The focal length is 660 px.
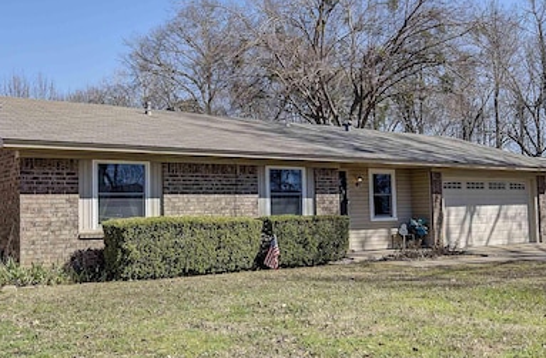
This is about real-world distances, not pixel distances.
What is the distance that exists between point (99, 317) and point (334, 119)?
77.6ft

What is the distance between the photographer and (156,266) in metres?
12.1

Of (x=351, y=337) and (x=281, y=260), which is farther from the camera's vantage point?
(x=281, y=260)

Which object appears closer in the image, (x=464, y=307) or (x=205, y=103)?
(x=464, y=307)

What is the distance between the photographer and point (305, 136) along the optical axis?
724 inches

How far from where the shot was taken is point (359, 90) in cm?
3053

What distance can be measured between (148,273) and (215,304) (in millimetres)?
3235

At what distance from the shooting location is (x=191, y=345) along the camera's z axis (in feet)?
21.8

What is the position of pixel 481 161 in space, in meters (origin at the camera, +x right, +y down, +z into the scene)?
(5.99, -0.50, 19.23)

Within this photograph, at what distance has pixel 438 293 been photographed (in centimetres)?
1025

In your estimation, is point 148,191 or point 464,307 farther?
point 148,191

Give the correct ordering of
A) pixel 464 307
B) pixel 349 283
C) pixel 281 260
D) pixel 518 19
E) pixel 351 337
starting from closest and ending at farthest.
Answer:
pixel 351 337 < pixel 464 307 < pixel 349 283 < pixel 281 260 < pixel 518 19

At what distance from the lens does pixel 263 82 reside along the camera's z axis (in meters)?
30.1

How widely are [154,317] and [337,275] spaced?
5.20 metres

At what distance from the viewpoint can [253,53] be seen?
95.1ft

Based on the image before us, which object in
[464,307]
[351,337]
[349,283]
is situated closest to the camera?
[351,337]

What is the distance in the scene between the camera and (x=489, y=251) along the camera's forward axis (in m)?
18.3

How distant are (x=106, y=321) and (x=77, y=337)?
833 mm

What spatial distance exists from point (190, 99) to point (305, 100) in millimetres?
6595

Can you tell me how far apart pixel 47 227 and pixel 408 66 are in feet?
69.3

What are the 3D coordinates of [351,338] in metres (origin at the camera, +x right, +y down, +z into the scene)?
(0.80, 1.63, 6.93)

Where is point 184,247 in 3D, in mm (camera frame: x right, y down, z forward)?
(-1657, 1273, 12509)

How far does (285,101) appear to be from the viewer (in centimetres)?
3105
